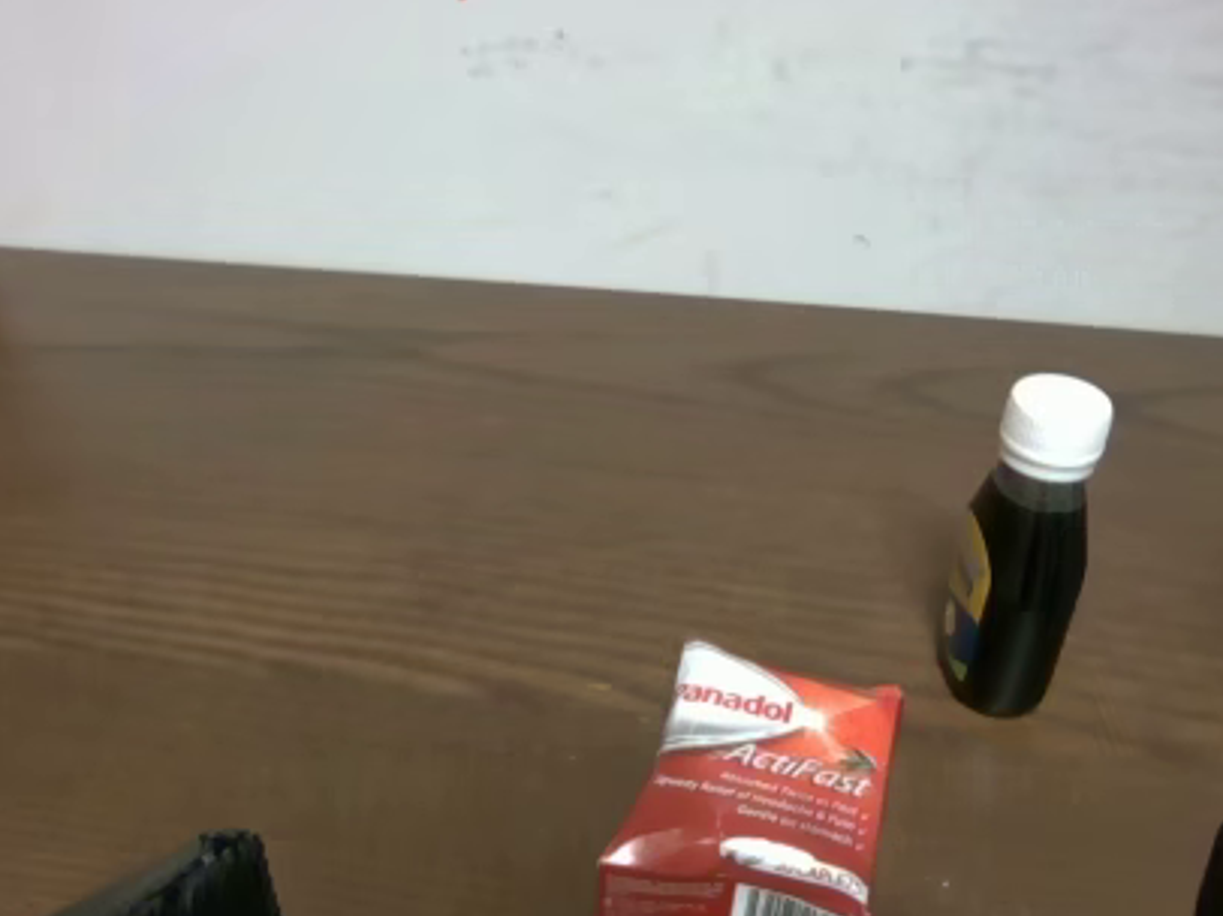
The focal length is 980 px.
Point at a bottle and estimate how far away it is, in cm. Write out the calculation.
Pixel: (1025, 531)
Opposite edges: (964, 526), (1085, 562)
Apparent span = √((1085 - 964)² + (562 - 526)²) = 126 px
Real span ≈ 3.7 cm
Distance = focal length × real span / apparent span = 980 × 3.7 / 126 = 28.8 cm
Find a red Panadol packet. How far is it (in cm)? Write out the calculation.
Pixel: (739, 863)
Opposite edges: (646, 788), (875, 842)
Apparent span = √((875 - 646)² + (842 - 788)²) = 235 px
Real span ≈ 6.0 cm
Distance = focal length × real span / apparent span = 980 × 6.0 / 235 = 25.0 cm
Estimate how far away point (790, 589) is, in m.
0.382
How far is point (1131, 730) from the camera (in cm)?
32.8
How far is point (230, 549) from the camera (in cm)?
38.9
